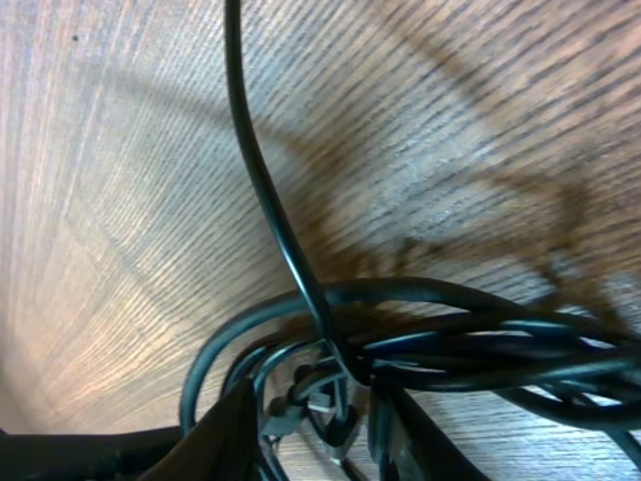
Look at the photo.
Q1. Camera-wise, the spot at [175, 241] or the spot at [517, 124], which is closer?
A1. The spot at [517, 124].

Q2. Camera-wise, the spot at [329, 239] or the spot at [550, 124], which is closer?
A2. The spot at [550, 124].

Q3. Camera-wise, the spot at [513, 345] or the spot at [127, 115], which is closer?
A3. The spot at [513, 345].

Q4. depth from camera for the spot at [637, 234]
(in millimetres)
A4. 82 mm.

Q5. Could you tell me how far apart the spot at [550, 124] and the spot at [329, 239] really are? (in millimetres)
A5. 67 mm.

Q6. From the spot at [517, 124], how far is the spot at [513, 345]? (in millimetres)
A6. 48 mm.

Q7. how far is it the spot at [175, 241] to the spot at [637, 234]
(in millimetres)
A7. 159 mm.

